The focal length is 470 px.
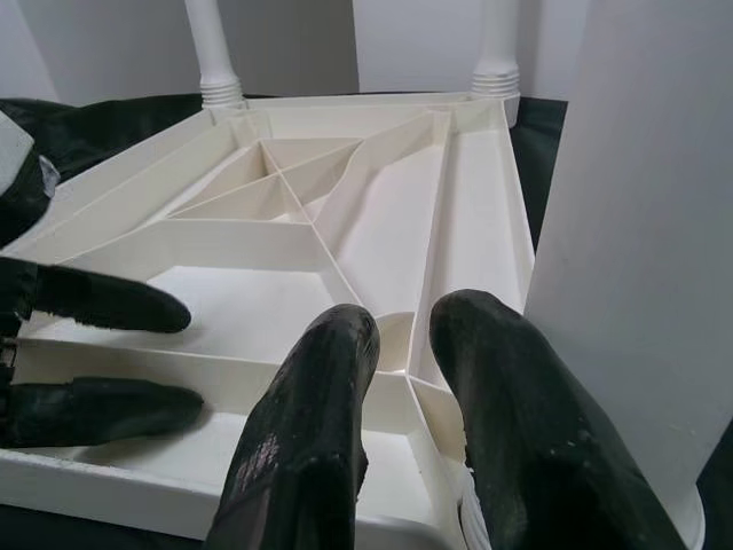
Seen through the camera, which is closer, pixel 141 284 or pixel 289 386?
pixel 289 386

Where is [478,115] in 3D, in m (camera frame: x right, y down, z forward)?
(0.113, -0.156, 0.467)

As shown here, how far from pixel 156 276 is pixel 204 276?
0.030m

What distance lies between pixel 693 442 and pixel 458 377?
45mm

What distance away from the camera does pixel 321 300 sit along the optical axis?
0.780 ft

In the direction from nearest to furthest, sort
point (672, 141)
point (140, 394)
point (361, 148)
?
point (672, 141) < point (140, 394) < point (361, 148)

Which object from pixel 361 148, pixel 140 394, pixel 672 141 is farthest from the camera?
pixel 361 148

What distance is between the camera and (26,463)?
13.8 centimetres

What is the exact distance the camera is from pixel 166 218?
0.269m

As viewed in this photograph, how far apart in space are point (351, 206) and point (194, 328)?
5.20 inches

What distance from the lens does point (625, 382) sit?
3.11 inches

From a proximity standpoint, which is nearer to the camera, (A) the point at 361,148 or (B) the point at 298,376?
(B) the point at 298,376

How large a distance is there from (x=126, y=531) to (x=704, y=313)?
0.538 ft

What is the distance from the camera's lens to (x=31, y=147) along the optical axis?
13.5 cm

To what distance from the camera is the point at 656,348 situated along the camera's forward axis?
0.075m

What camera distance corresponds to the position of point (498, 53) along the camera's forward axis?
0.444 metres

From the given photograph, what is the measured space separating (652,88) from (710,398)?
5.2cm

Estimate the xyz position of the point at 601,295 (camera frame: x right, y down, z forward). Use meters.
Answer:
(0.039, 0.004, 0.076)

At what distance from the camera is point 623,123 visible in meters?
0.068

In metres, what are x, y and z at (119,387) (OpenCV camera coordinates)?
(-0.087, 0.042, 0.163)

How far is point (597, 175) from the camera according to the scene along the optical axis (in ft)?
0.237

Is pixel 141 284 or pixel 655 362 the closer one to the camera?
pixel 655 362
